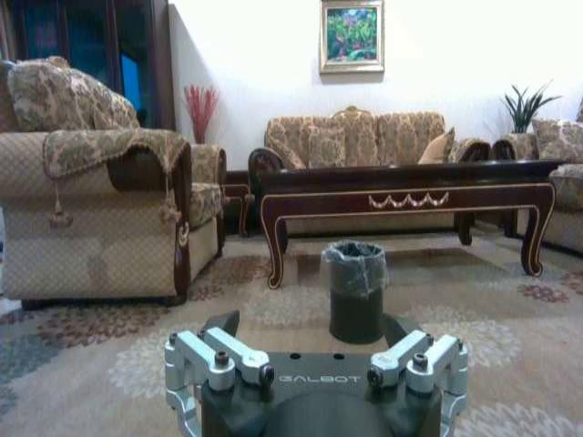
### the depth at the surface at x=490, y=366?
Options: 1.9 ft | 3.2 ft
3.2 ft

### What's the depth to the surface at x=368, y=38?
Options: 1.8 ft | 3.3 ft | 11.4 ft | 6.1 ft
11.4 ft

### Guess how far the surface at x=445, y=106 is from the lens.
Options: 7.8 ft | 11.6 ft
11.6 ft

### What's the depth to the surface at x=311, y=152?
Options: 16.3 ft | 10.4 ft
10.4 ft

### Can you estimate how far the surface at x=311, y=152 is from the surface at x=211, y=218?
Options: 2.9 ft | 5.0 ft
5.0 ft

